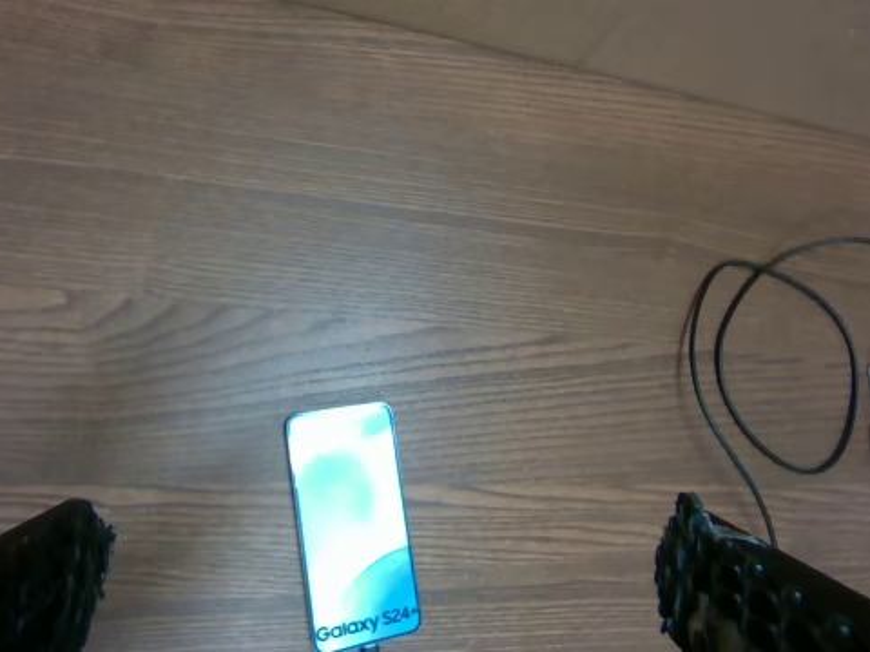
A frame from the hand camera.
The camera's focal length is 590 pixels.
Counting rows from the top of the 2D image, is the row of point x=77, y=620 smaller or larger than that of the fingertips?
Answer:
larger
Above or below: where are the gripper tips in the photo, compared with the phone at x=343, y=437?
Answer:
below
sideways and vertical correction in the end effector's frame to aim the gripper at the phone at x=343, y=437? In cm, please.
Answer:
3.3 left, 17.8 down
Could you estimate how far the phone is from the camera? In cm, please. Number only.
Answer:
41.2
